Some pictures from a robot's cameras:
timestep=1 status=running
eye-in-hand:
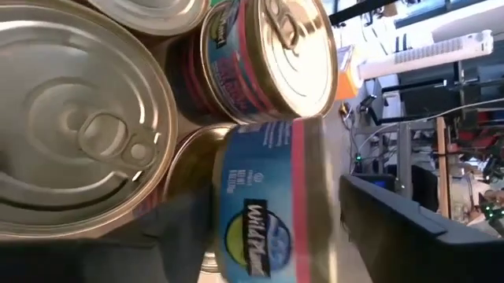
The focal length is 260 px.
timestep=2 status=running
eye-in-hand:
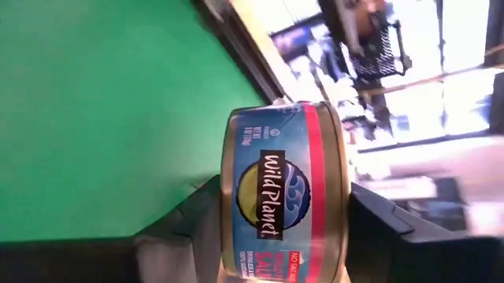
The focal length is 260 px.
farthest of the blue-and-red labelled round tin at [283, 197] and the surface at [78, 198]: The surface at [78, 198]
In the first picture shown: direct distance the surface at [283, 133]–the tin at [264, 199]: 2.6 centimetres
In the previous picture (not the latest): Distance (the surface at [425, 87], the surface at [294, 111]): 341.4 centimetres
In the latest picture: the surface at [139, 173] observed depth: 24.7 centimetres
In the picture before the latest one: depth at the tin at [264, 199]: 8.7 centimetres
